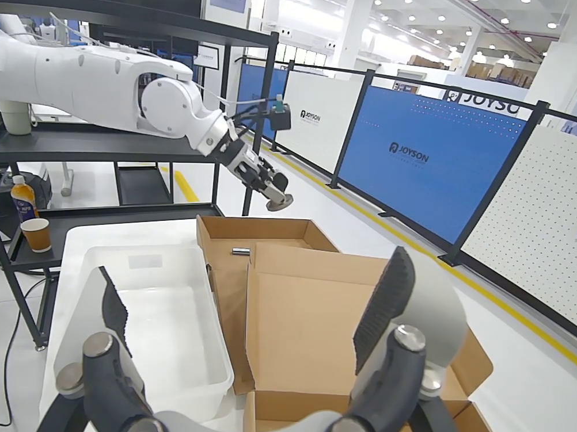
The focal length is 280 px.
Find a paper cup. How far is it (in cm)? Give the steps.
Position in the image: (35, 229)
Endpoints: (33, 218), (37, 252)
Size in pixels = sqrt((37 - 33)**2 + (252 - 218)**2) = 34 px
True size ~ 13.2 cm
Distance = focal length * true size / size in pixels = 280 * 13.2 / 34 = 108.7 cm
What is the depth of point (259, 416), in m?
0.35
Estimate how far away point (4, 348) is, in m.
1.04
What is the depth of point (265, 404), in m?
0.35
